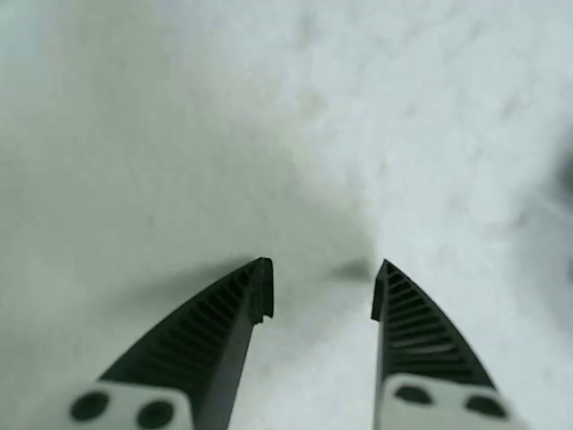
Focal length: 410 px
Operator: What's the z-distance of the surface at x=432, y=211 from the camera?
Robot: 12.7 centimetres
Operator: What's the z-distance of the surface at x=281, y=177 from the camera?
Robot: 12.3 centimetres
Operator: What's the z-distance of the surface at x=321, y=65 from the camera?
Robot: 12.1 centimetres
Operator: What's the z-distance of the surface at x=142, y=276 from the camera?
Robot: 12.3 centimetres
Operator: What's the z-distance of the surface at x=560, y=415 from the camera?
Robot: 13.6 centimetres
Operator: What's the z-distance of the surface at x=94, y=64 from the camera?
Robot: 11.6 centimetres
